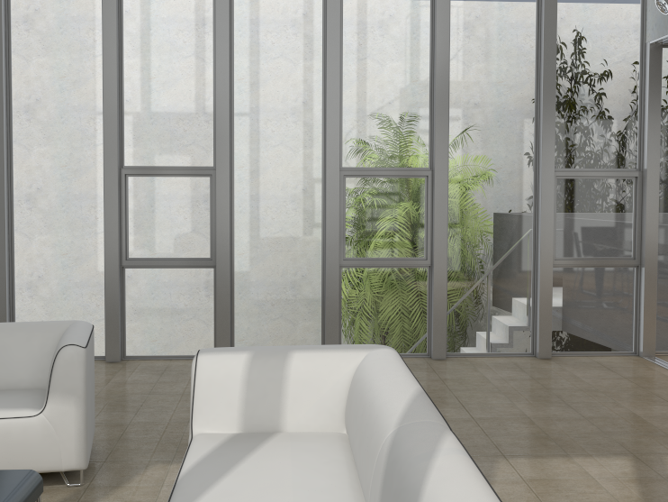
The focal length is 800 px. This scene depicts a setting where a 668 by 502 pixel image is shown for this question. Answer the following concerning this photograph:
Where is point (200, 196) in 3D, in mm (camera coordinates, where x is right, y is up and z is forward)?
(-1126, 456, 6707)

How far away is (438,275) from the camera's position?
6.77 m

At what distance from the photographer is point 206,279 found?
6.77 meters

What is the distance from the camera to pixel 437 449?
2.27m

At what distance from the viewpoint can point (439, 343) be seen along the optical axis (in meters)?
6.81

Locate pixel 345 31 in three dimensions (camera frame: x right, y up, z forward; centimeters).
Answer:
(9, 185, 667)

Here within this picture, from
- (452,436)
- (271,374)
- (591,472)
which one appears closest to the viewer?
(452,436)

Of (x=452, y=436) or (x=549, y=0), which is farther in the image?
(x=549, y=0)

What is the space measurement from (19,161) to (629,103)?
520 cm

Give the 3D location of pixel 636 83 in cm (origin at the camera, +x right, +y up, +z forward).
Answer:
(261, 145, 686)

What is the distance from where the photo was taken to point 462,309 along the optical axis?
6.92 m

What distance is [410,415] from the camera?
262 cm

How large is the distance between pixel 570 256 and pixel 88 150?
13.8 feet

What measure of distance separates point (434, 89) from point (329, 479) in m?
4.43

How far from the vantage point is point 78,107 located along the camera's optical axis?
6589mm

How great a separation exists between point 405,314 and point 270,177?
1.65m

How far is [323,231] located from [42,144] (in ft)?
8.02

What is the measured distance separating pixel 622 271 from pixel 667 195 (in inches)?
30.4

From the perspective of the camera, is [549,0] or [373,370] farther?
[549,0]

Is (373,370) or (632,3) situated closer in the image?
(373,370)

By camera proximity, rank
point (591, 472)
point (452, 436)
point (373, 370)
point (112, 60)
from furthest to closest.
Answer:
1. point (112, 60)
2. point (591, 472)
3. point (373, 370)
4. point (452, 436)

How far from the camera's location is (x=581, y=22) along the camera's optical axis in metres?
6.79

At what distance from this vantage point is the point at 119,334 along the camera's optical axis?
6.64 meters
